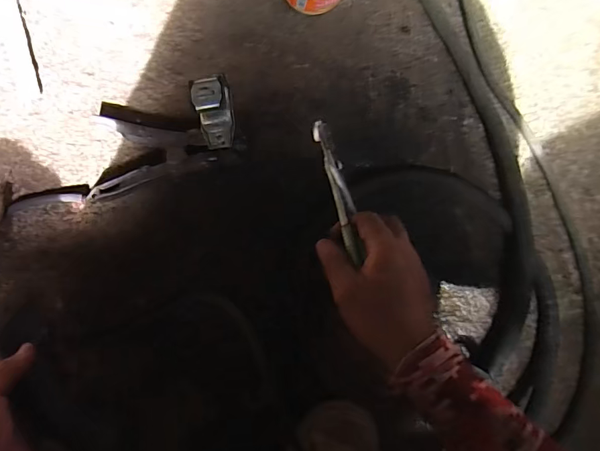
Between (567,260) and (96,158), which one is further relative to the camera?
(567,260)

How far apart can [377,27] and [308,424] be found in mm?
465

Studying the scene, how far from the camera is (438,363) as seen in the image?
327mm

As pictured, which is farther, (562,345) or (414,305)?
(562,345)

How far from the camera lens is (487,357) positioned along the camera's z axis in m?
0.53

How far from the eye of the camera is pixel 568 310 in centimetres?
54.7

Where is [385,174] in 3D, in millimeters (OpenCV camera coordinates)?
(98, -62, 526)

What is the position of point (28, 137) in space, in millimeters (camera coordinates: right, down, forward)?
(-317, -103, 450)

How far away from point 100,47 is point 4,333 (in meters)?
0.33

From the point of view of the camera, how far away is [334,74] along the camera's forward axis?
0.52 meters

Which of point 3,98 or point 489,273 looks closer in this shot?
point 3,98

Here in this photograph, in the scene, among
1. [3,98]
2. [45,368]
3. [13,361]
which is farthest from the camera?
[3,98]

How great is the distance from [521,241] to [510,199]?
1.90 inches

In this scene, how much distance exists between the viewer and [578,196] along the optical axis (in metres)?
0.56

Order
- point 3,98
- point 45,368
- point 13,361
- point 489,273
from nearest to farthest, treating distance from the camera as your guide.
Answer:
point 13,361, point 45,368, point 3,98, point 489,273

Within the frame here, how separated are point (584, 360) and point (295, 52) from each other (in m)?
0.50

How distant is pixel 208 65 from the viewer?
1.614 ft

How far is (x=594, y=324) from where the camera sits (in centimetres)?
55.9

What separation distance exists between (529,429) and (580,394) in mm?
311

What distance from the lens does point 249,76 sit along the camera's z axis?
0.50m

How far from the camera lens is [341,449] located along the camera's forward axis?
0.47 meters

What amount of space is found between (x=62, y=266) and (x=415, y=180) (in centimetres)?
42.3

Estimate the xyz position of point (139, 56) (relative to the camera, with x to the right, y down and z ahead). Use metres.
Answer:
(-0.191, -0.201, 0.475)
